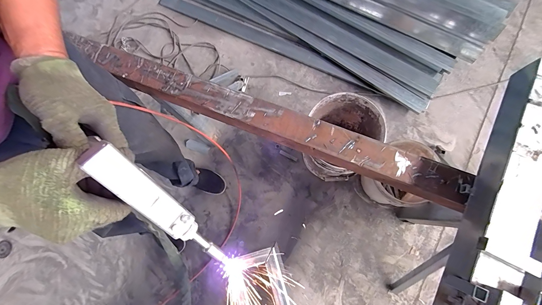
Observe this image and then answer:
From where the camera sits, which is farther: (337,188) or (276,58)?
(276,58)

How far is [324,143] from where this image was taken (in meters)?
0.621

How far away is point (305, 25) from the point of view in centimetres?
138.8

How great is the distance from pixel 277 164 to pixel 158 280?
2.579 feet

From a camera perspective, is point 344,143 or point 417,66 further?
point 417,66

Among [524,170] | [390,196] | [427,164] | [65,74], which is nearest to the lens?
[65,74]

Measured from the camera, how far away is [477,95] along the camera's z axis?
4.166 feet

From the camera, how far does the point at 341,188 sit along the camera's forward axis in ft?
3.977

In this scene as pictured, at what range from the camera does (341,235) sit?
1.151 meters

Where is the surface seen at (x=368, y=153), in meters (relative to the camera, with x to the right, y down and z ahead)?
(0.241, 0.001, 0.605)

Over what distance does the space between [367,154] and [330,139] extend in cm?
9.5

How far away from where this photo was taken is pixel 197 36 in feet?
4.837

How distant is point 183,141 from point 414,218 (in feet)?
3.834

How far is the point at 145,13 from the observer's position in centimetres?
154.1

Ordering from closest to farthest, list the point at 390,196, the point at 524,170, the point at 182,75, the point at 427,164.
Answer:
the point at 524,170 < the point at 427,164 < the point at 182,75 < the point at 390,196

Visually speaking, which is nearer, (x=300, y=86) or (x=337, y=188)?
(x=337, y=188)

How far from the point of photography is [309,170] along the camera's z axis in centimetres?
125.8

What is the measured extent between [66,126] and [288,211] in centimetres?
102.6

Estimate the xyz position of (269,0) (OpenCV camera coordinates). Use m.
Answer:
(-0.012, -0.886, 1.430)

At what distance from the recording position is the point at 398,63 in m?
1.305

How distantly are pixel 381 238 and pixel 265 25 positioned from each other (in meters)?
1.310

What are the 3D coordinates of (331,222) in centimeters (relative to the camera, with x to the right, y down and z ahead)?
(28.6, 33.5, 116.7)

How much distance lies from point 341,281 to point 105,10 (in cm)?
205.1
